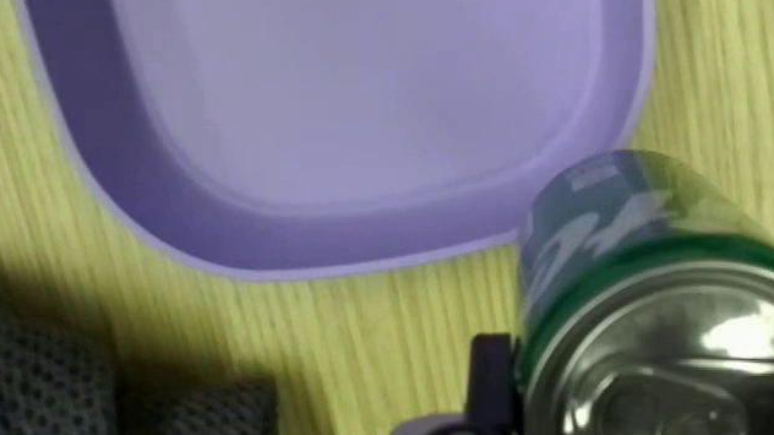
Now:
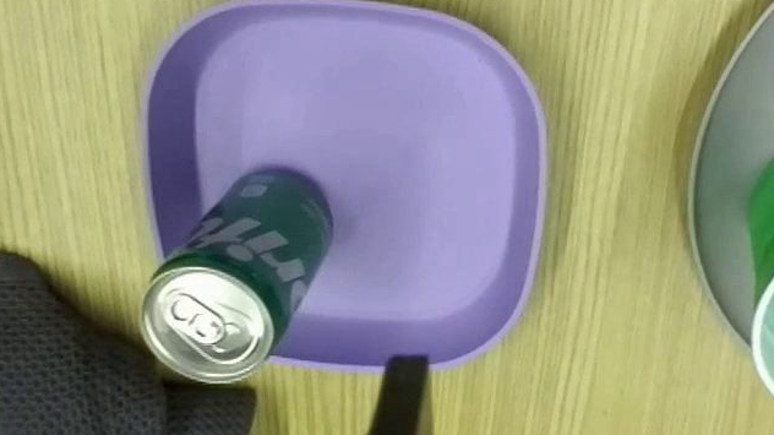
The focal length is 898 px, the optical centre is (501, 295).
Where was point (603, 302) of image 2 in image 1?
out of view
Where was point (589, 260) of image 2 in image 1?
[746, 8]
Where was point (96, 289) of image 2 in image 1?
[13, 254]
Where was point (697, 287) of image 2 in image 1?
out of view
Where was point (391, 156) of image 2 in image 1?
out of view
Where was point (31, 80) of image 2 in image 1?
out of view
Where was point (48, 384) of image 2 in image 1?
out of view
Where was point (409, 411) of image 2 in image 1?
on the gripper
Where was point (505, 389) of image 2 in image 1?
hidden
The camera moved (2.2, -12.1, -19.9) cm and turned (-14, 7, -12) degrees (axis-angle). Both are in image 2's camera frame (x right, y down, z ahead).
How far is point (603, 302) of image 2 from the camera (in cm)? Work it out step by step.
In image 1: out of view, so can't triangulate
Depth ≈ 46.6 cm
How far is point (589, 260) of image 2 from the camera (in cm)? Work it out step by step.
In image 1: (746, 8)
Lens distortion: small
Corrected for the turn = (746, 8) rotated by (14, -7, 12) degrees = (733, -191)
Parallax in y = -191 - 260 = -451 px
Pixels from centre = -191 - 295 = -486 px
Depth = (focal length × move down - pixels from centre × move ahead) / parallax = (898 × (-12.1) - (-486) × (-19.9)) / (-451) = (-10865.8 - 9671.4) / (-451) = -20537.2 / (-451) = 45.5 cm
